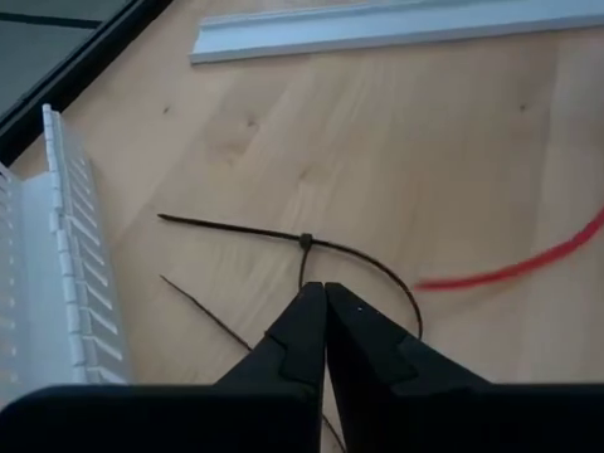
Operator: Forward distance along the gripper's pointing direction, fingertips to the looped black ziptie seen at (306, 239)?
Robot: Around 107 mm.
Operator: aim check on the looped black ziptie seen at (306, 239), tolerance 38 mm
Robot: Yes.
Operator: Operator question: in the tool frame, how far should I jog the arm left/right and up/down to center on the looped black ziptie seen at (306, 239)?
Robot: 2 mm left and 24 mm down.
